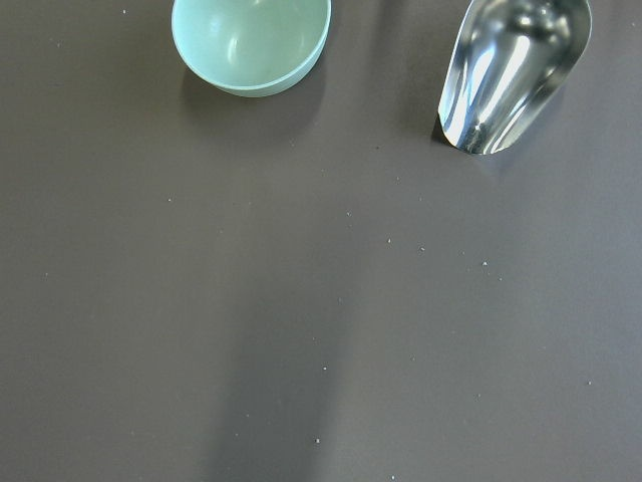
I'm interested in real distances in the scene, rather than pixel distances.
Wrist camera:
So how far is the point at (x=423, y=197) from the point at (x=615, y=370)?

approximately 0.205 m

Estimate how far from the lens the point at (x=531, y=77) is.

approximately 0.379 m

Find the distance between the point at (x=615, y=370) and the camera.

approximately 0.367 m

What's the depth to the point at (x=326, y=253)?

approximately 0.406 m

